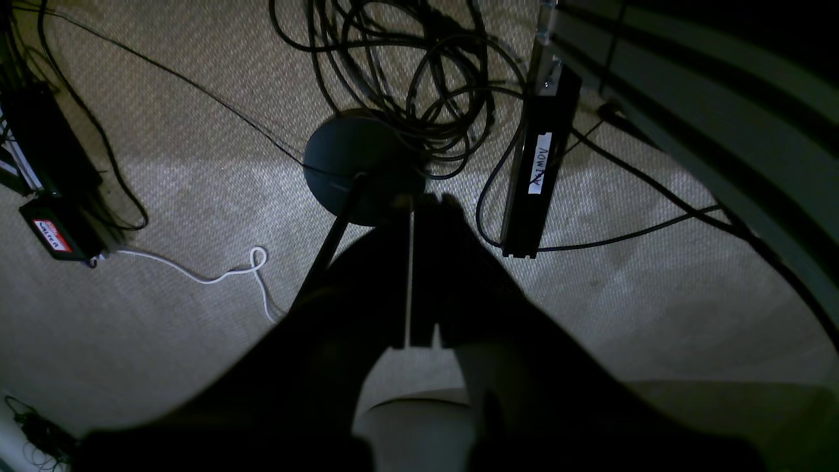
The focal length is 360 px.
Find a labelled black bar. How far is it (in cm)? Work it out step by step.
Pixel: (538, 164)
Endpoints: (516, 155), (558, 166)
Apparent size = sqrt((558 - 516)**2 + (166 - 155)**2) = 43 px
Actual size ~ 7.6 cm
Distance from the camera = focal length * actual size / apparent size = 360 * 7.6 / 43 = 63.6 cm
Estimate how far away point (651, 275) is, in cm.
74.4
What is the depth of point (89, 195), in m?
0.767
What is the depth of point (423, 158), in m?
0.658
